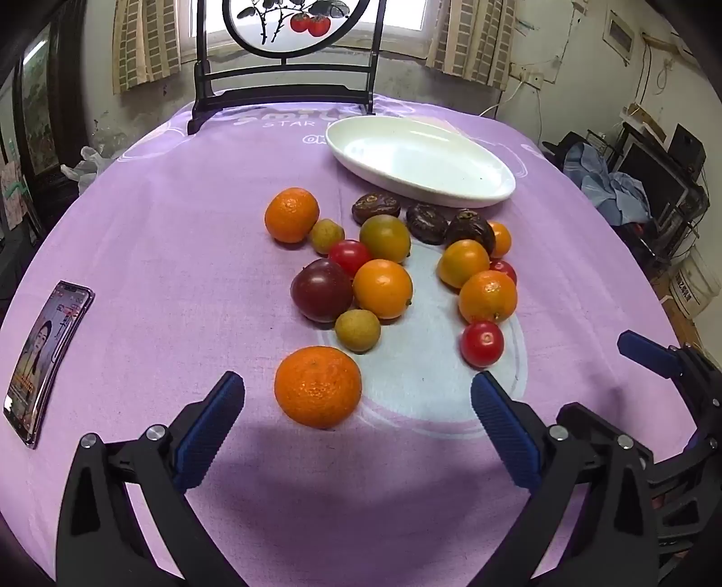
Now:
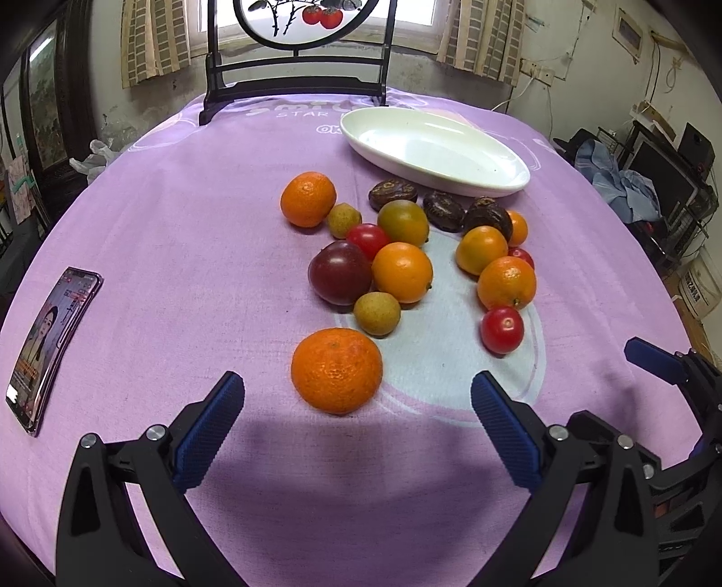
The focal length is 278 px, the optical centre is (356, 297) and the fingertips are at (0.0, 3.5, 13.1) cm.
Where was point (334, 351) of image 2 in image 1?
[314, 370]
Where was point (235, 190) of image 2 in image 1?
[223, 205]
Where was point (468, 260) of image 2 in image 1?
[449, 273]
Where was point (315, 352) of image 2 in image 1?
[296, 371]
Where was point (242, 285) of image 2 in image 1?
[228, 302]
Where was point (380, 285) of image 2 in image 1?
[360, 302]
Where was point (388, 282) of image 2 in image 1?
[368, 300]
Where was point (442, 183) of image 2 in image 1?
[426, 195]
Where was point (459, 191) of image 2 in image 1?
[442, 202]
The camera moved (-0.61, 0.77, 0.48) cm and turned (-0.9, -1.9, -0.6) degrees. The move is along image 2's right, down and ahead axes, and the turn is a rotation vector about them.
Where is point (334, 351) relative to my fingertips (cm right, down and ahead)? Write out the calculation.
In image 1: (314, 370)
Lens distortion: small
Without the rotation = (314, 370) rotated by (0.9, 1.9, 0.6) degrees = (323, 365)
Disparity in y = 365 - 351 = 14 px
Pixels from centre = 365 - 297 = 68 px
Depth = (focal length * move down - pixels from centre * move ahead) / disparity = (278 * 0.77 - 68 * 0.48) / 14 = (214.06 - 32.64) / 14 = 181.42 / 14 = 13.0 cm
Right of the camera = (x - centre x) * depth / focal length = (334 - 356) * 13.0 / 278 = -1.0 cm
Down from the camera = (y - centre y) * depth / focal length = (351 - 297) * 13.0 / 278 = 2.5 cm
Offset = (right, down, depth) - fingertips = (-1.0, 2.5, 13.0) - (0.0, 3.5, 13.1) = (-1.0, -1.0, -0.1) cm
If I closed now, would that point be between the fingertips? yes
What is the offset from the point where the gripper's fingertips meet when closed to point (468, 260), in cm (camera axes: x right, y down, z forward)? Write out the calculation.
In image 1: (449, 273)
Lens distortion: too large to triangulate
Depth by eye ≈ 19.3 cm
Right of the camera ≈ 8.3 cm
Down from the camera ≈ -2.7 cm
Offset = (right, down, depth) - fingertips = (8.3, -2.7, 19.3) - (0.0, 3.5, 13.1) = (8.3, -6.2, 6.2) cm
If I closed now, would that point be between the fingertips? no
